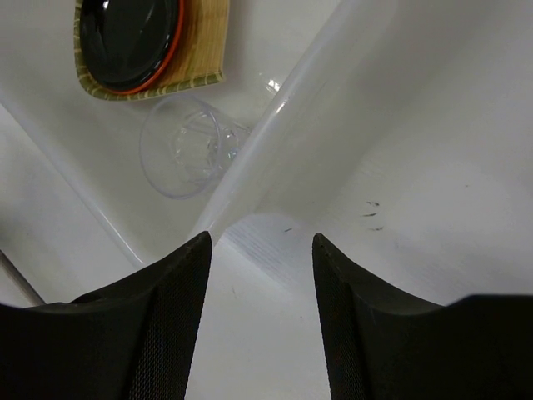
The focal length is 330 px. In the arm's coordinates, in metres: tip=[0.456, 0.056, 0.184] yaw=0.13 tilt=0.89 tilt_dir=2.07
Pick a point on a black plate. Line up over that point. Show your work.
Black plate: at (127, 35)
Where the gripper would land: (342, 209)
Offset right in the picture ≈ -0.221 m
Offset up in the picture ≈ 0.178 m
Picture right, in the arm's axes = (cos(yaw), sin(yaw)) = (cos(0.13), sin(0.13)) = (0.992, 0.130)
Picture up, in the arm's axes = (-sin(yaw), cos(yaw)) = (-0.130, 0.992)
Move = offset right × picture right + offset up × picture up = -0.221 × (0.992, 0.130) + 0.178 × (-0.130, 0.992) = (-0.242, 0.148) m
Target = tip + move = (0.456, 0.056) + (-0.242, 0.148) = (0.214, 0.204) m
Length of the move = √((-0.242)² + 0.148²) = 0.284 m
Lined up before moving (within 0.02 m)? 0.284 ≥ 0.02, so no
